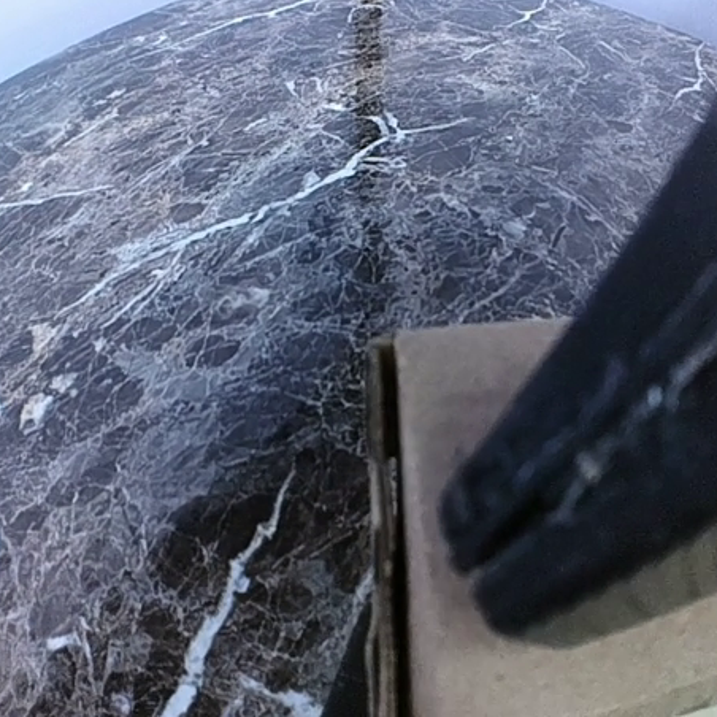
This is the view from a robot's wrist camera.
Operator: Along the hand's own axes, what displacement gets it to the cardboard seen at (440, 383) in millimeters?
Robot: Right by 2 millimetres, up by 57 millimetres, back by 8 millimetres
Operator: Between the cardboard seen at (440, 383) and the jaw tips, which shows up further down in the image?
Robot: The jaw tips
